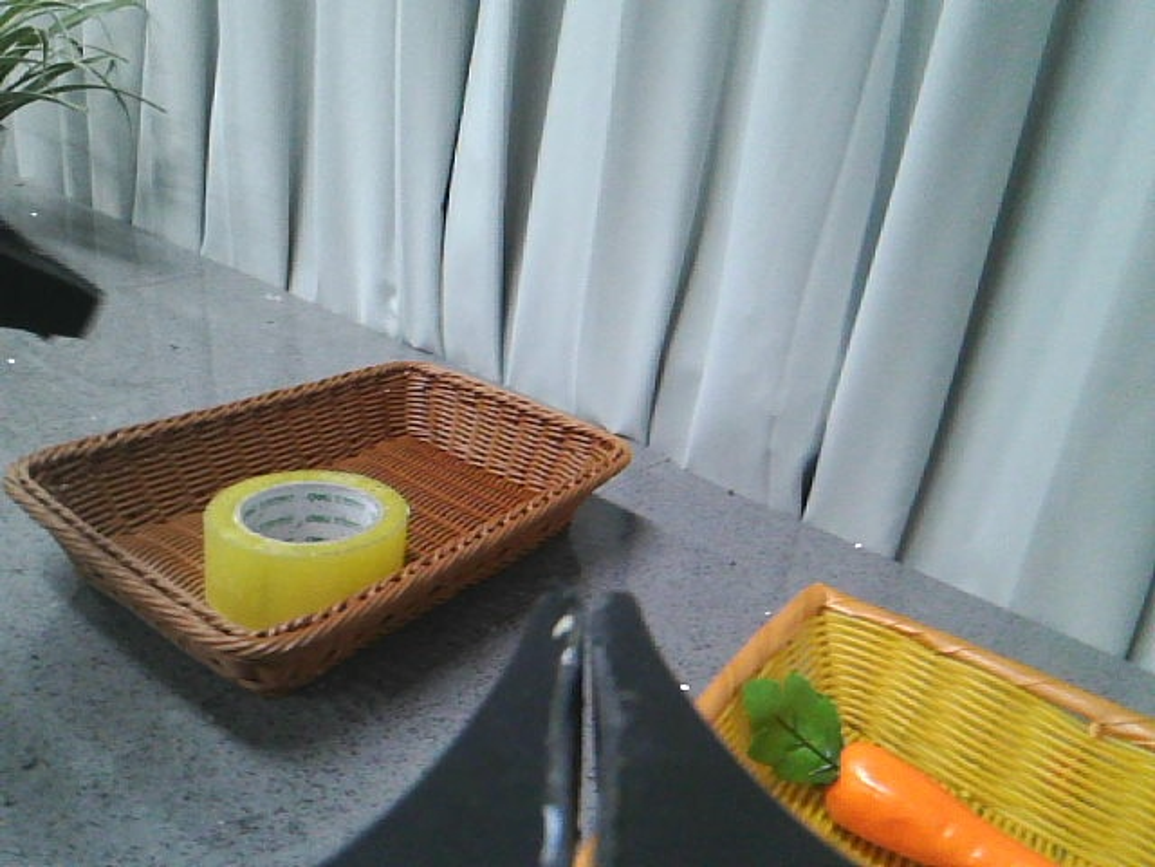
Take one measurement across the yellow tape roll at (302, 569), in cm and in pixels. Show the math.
Actual size ≈ 10.3 cm
Opposite edges: (204, 550), (403, 550)
Size in the image = 403 − 204 = 199 px
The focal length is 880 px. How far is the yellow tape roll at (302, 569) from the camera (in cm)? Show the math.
Distance = focal length × actual size ÷ size in the image = 880 × 10.3 ÷ 199 = 45.5 cm
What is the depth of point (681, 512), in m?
0.704
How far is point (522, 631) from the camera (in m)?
0.534
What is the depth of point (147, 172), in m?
1.193
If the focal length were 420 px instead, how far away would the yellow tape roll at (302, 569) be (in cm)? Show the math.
Distance = focal length × actual size ÷ size in the image = 420 × 10.3 ÷ 199 = 21.7 cm
